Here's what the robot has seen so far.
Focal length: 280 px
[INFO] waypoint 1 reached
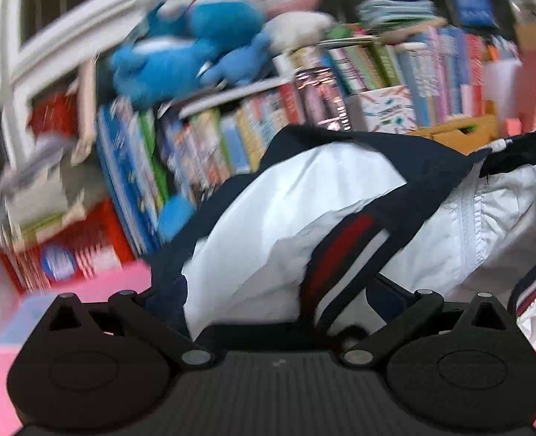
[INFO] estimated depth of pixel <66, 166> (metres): 0.363
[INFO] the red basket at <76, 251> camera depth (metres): 0.423
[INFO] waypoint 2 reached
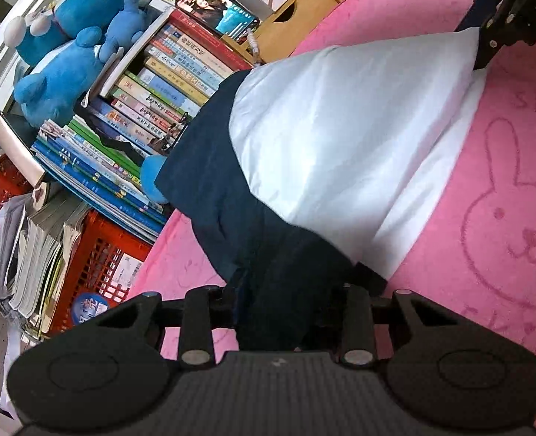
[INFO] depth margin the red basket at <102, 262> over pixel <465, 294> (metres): 0.308
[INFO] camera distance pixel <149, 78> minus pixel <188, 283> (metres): 0.128
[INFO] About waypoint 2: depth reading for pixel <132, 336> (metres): 0.064
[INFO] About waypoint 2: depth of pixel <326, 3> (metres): 0.433
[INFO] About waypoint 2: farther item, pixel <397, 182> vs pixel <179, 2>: pixel <179, 2>
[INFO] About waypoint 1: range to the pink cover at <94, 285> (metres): 0.384
